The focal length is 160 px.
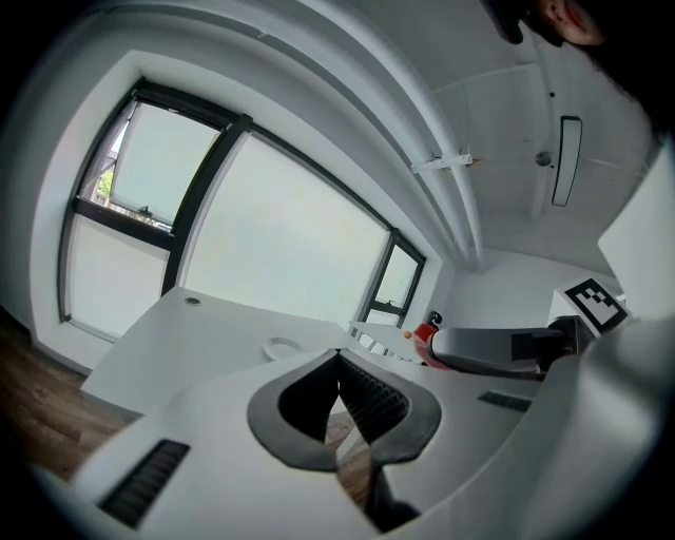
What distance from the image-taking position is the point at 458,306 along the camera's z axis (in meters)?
2.280

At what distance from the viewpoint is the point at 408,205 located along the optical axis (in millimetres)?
1234

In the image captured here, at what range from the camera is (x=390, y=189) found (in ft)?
3.521

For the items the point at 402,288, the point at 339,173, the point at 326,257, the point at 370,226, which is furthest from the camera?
the point at 402,288

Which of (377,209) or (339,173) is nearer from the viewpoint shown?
(339,173)

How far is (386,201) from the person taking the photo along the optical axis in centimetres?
116.7

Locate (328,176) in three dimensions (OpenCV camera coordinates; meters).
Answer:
(-0.057, -0.689, 1.063)

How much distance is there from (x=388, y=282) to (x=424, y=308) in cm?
67.7

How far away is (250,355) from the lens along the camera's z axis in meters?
0.370

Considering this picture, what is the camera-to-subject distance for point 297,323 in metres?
0.732

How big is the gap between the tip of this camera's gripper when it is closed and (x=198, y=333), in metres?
0.467

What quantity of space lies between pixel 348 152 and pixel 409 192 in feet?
2.235

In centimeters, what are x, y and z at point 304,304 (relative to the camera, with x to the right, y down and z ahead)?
(-25.5, 26.7, 123.9)

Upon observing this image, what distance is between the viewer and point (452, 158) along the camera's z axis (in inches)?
27.11

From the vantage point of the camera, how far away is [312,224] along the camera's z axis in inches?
44.78

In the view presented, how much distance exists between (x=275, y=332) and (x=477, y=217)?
171.0 cm

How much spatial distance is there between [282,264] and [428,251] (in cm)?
169.3

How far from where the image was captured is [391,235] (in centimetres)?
159.0

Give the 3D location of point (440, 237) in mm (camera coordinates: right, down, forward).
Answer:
(1274, -406, 1730)

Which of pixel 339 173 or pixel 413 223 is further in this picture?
pixel 413 223

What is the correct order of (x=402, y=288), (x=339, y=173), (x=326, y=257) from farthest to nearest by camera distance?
(x=402, y=288)
(x=326, y=257)
(x=339, y=173)

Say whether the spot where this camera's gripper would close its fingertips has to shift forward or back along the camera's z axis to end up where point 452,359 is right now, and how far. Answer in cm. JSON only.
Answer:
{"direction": "back", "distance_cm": 2.7}

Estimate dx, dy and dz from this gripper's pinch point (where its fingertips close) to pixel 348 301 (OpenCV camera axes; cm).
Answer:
(10.9, 23.8, 139.7)

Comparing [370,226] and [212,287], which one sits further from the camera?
[370,226]

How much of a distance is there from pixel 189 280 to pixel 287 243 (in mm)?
672

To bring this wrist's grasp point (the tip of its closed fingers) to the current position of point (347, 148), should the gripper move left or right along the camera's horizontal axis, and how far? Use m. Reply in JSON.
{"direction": "right", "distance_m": 0.058}

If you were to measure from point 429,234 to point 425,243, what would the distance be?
0.105 metres
